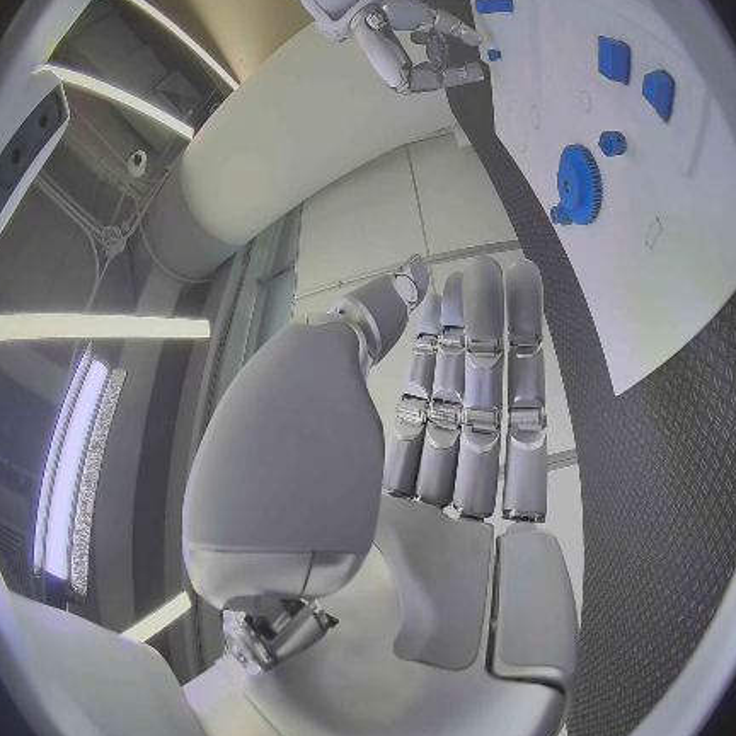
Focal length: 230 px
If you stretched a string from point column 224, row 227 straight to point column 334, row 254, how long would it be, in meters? They're about 0.852m apart.
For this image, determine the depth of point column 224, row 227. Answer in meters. About 1.372m.
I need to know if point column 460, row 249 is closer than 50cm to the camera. no
